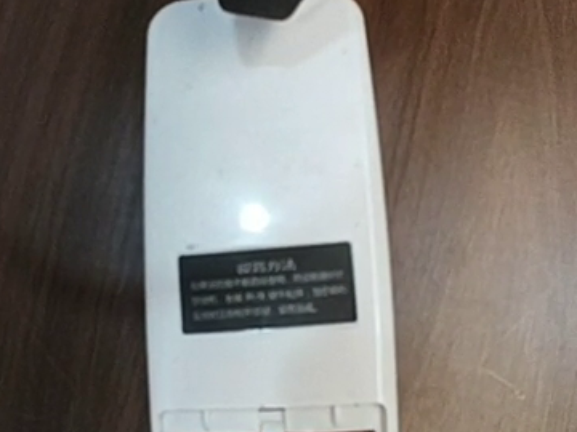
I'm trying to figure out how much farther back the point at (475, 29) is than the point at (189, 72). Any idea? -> I'd say 2.1 cm.
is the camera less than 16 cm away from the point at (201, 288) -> Yes
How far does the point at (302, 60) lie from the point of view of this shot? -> Somewhere near 12.0 cm.
